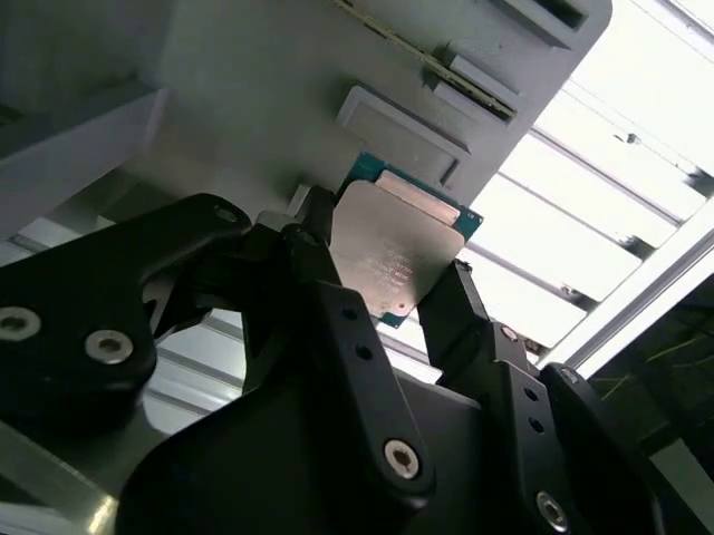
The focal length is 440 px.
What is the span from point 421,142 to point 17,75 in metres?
0.172

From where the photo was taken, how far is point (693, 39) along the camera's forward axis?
17.7cm

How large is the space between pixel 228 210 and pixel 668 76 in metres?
0.193

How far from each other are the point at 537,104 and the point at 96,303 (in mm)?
180

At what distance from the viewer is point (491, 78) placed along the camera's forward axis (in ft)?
0.530

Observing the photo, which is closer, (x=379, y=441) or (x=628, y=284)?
(x=379, y=441)

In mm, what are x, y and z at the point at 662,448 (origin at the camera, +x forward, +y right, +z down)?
(1530, 1075, 644)

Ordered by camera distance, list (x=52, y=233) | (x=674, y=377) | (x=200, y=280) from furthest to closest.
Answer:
(x=674, y=377) > (x=52, y=233) > (x=200, y=280)

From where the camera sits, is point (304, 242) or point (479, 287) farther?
point (479, 287)

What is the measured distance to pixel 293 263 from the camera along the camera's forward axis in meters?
0.096

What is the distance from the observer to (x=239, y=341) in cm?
26.8

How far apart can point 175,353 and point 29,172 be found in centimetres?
17.7

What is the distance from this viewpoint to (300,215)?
0.428 feet

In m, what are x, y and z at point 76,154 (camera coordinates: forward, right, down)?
(0.141, -0.090, -0.036)

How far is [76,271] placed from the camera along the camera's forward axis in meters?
0.070

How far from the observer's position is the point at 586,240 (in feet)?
0.736

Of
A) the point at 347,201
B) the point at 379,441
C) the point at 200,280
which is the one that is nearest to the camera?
the point at 379,441

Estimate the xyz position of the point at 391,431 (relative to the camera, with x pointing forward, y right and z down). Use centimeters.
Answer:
(6.4, 0.5, 2.4)

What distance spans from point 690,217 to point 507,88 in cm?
12.9

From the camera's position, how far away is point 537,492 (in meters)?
0.067

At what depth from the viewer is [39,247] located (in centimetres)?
23.7

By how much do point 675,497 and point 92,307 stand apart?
109 millimetres

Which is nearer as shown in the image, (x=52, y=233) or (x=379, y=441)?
(x=379, y=441)
